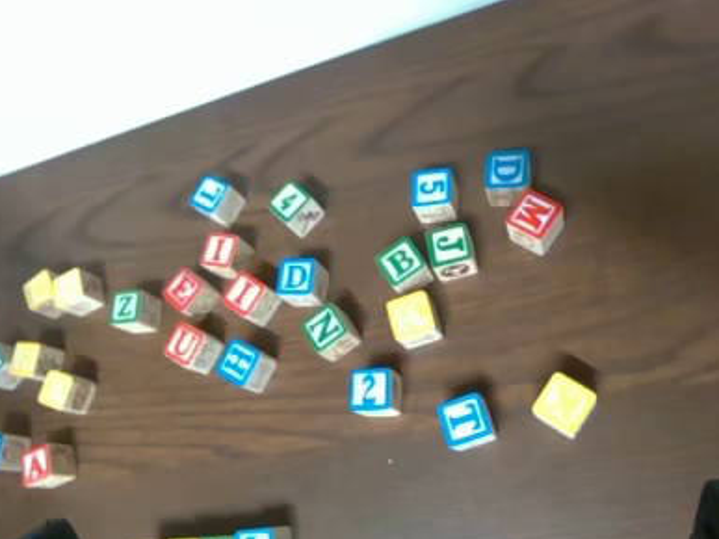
### If the items were listed from top to bottom as they appear in the image, would the yellow block seen at column 565, row 404 come before the cube seen at column 535, row 214?
1) no 2) yes
1

### Relative to the yellow block seen at column 565, row 404, is steering to the left a move toward or away from it?
1) toward 2) away from
2

